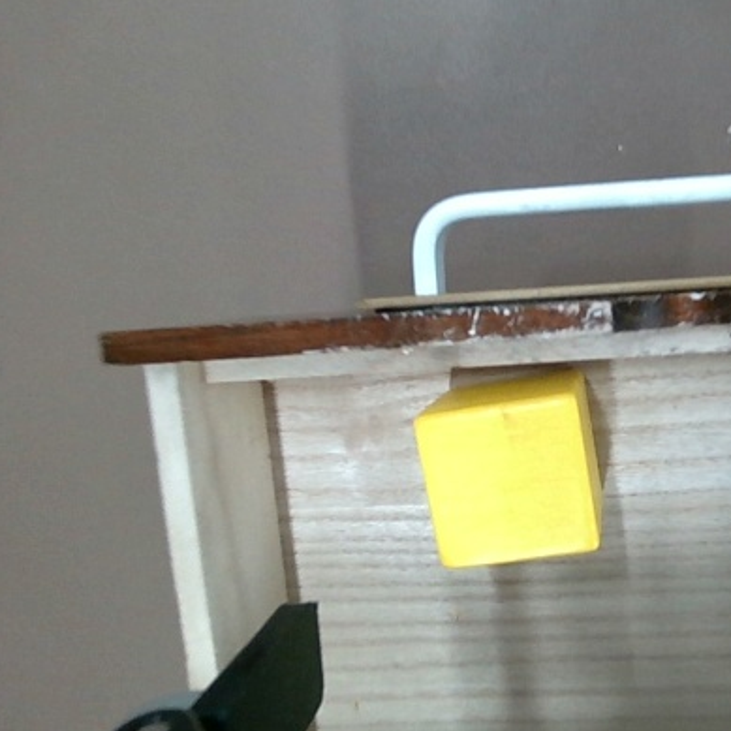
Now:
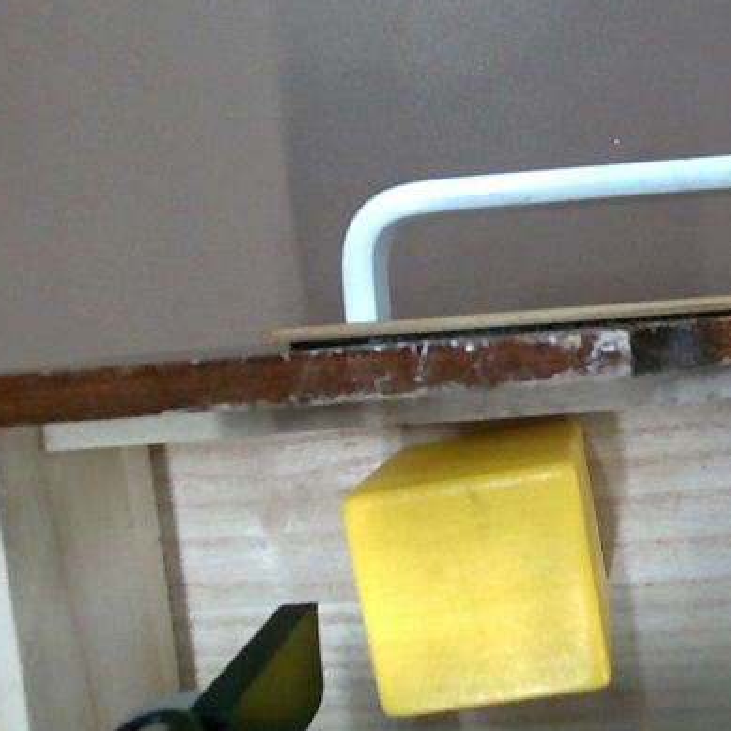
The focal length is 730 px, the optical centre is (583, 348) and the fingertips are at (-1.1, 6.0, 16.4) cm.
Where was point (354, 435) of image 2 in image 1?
[414, 378]
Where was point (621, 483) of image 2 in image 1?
[613, 418]
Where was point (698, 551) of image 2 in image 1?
[670, 470]
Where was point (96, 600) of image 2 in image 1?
[235, 492]
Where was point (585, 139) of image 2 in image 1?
[594, 145]
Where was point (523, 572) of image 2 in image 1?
[539, 469]
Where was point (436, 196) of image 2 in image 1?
[481, 207]
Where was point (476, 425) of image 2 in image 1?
[507, 369]
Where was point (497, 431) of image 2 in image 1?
[522, 374]
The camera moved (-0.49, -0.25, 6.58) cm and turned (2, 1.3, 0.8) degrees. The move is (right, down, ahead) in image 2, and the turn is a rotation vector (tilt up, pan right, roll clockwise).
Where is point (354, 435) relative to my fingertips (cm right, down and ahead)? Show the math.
Match in image 1: (414, 378)
Lens distortion: small
Without the rotation = (414, 378) rotated by (-2, -1.3, -0.8) degrees = (397, 406)
Parallax in x = 397 - 354 = 43 px
Pixels from centre = 397 - 583 = -186 px
Depth = (focal length * move right - pixels from centre * move ahead) / parallax = (730 * (-0.49) - (-186) * 6.58) / 43 = (-357.7 - (-1223.88)) / 43 = 866.18 / 43 = 20.1 cm
Right of the camera = (x - centre x) * depth / focal length = (354 - 583) * 20.1 / 730 = -6.3 cm
Down from the camera = (y - centre y) * depth / focal length = (435 - 348) * 20.1 / 730 = 2.4 cm
Offset = (right, down, depth) - fingertips = (-6.3, 2.4, 20.1) - (-1.1, 6.0, 16.4) = (-5.2, -3.6, 3.7) cm
Is that point where the fingertips would close? no
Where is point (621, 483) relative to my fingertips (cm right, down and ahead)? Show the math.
Match in image 1: (613, 418)
Lens distortion: small
Without the rotation = (613, 418) rotated by (-2, -1.3, -0.8) degrees = (598, 443)
Parallax in y = 443 - 483 = -40 px
Pixels from centre = 443 - 348 = 95 px
Depth = (focal length * move down - pixels from centre * move ahead) / parallax = (730 * (-0.25) - 95 * 6.58) / (-40) = (-182.5 - 625.1) / (-40) = -807.6 / (-40) = 20.2 cm
Right of the camera = (x - centre x) * depth / focal length = (621 - 583) * 20.2 / 730 = 1.1 cm
Down from the camera = (y - centre y) * depth / focal length = (483 - 348) * 20.2 / 730 = 3.7 cm
Offset = (right, down, depth) - fingertips = (1.1, 3.7, 20.2) - (-1.1, 6.0, 16.4) = (2.2, -2.3, 3.8) cm
Is that point where the fingertips would close? no
